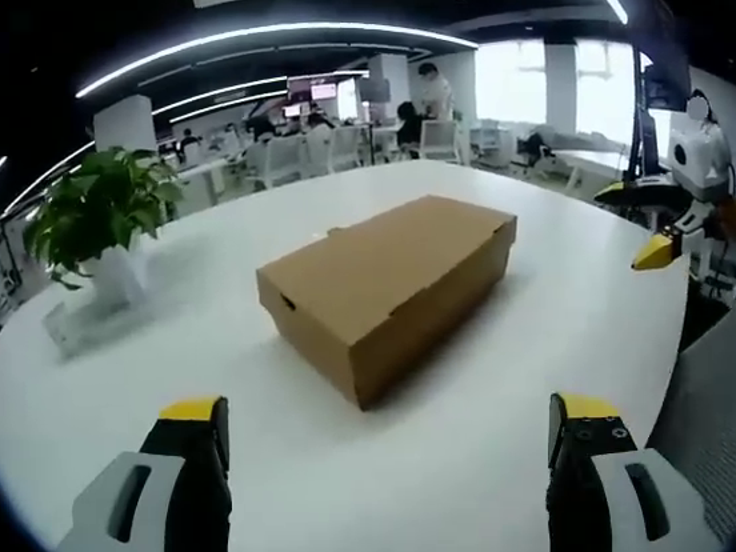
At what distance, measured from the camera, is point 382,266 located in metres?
0.26

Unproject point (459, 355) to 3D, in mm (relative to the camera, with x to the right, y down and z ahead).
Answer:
(93, 82, 272)

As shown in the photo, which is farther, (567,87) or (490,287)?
(567,87)

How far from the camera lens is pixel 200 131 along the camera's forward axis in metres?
5.06

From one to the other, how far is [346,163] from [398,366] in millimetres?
2877

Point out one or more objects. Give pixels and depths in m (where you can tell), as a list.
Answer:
- shoe box (390, 290): 0.228 m
- potted plant (99, 215)

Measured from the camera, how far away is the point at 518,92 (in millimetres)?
3953

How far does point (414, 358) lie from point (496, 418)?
9.7 cm

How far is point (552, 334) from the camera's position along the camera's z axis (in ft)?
0.90

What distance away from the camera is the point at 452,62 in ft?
15.85

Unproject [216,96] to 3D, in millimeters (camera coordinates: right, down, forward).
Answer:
(-3520, -4072, 4822)

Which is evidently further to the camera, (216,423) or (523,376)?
(523,376)

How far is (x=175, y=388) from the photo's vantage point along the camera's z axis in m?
0.26

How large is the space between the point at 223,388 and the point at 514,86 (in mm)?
6012

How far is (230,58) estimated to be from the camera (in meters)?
3.64

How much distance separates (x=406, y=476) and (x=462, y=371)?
11.9cm

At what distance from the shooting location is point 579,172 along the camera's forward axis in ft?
5.50
